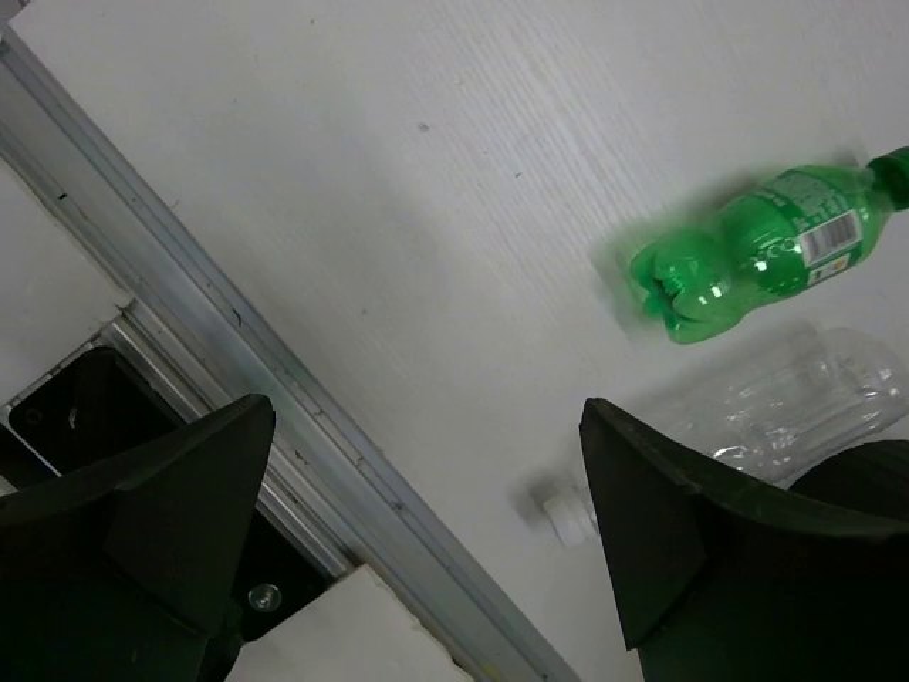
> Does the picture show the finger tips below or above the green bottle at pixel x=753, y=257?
Below
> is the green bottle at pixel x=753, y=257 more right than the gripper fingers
Yes
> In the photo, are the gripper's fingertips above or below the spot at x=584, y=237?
Below
